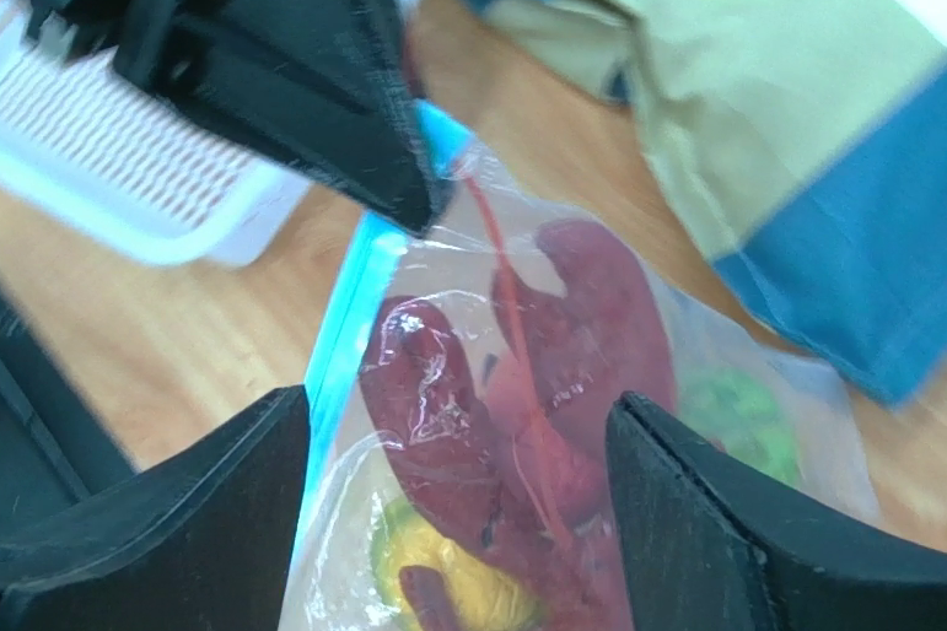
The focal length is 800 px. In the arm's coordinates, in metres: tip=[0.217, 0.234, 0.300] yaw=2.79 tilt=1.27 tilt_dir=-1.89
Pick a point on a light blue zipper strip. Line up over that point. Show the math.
Light blue zipper strip: pixel (381, 241)
Spot straight below the gripper: (519, 550)
Error right in the image ≈ -0.024 m
Error up in the image ≈ 0.057 m
Image right, in the arm's axes = (cos(yaw), sin(yaw)) = (cos(2.79), sin(2.79)) = (-0.939, 0.344)
Image up, in the arm's axes = (-sin(yaw), cos(yaw)) = (-0.344, -0.939)
Move = error right × image right + error up × image up = -0.024 × (-0.939, 0.344) + 0.057 × (-0.344, -0.939) = (0.003, -0.062) m
Goal = tip + move = (0.217, 0.234) + (0.003, -0.062) = (0.220, 0.172) m
Length of the move = √(0.003² + (-0.062)²) = 0.062 m
Lined up before moving (within 0.02 m)? 0.062 ≥ 0.02, so no
